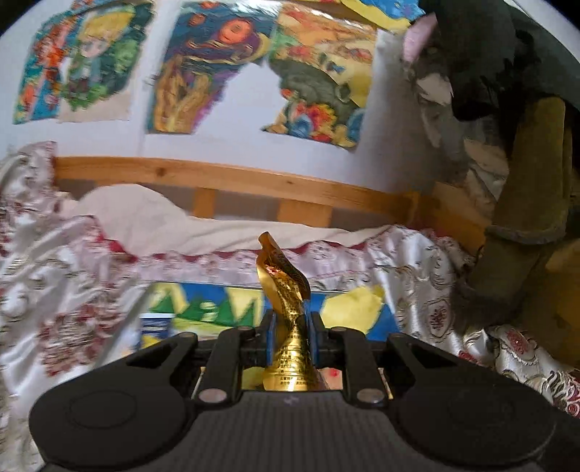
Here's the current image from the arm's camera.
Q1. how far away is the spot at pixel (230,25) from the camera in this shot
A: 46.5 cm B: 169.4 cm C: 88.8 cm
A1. A

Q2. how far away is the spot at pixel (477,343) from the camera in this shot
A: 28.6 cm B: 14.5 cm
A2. A

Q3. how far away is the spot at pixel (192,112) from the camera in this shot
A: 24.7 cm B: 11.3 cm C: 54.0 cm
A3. C

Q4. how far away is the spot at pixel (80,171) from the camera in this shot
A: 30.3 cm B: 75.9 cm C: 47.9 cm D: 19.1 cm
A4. C

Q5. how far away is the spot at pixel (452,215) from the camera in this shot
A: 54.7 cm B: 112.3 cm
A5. A

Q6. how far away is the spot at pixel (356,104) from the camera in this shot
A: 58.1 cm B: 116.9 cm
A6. A

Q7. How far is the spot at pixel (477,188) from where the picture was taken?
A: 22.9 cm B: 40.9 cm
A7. B

